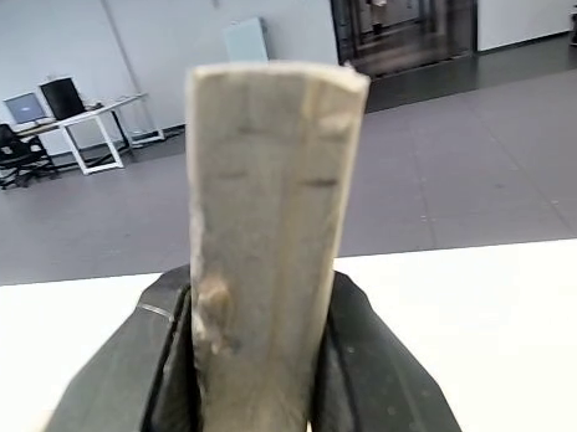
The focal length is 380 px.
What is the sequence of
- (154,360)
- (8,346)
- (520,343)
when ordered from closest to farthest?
(154,360) < (520,343) < (8,346)

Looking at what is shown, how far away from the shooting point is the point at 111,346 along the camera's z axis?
2.30 inches

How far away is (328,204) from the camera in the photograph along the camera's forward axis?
0.199ft

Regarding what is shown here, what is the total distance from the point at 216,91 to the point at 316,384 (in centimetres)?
5.4

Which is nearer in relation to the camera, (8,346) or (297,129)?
(297,129)

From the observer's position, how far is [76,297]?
46.9 centimetres

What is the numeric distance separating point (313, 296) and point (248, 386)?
0.021m

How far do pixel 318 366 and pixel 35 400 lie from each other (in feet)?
1.266

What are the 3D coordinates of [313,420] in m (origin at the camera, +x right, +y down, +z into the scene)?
(0.005, 0.040, 0.072)

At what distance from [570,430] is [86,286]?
20.08 inches

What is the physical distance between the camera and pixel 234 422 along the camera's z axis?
0.224 ft

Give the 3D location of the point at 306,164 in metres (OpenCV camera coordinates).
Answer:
(0.003, -0.008, 0.059)

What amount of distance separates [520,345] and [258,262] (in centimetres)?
28.8

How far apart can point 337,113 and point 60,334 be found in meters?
0.467

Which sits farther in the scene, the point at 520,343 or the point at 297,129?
the point at 520,343

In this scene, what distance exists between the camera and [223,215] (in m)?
0.060

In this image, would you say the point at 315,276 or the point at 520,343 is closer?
the point at 315,276

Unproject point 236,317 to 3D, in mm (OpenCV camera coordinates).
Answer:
(-9, 17, 62)

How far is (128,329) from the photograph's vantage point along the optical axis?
2.43 inches

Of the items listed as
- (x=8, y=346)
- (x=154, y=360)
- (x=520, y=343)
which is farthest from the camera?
(x=8, y=346)

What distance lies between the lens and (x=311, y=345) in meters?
0.065

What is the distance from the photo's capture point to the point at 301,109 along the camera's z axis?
57mm

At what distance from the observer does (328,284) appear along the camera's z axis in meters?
0.065
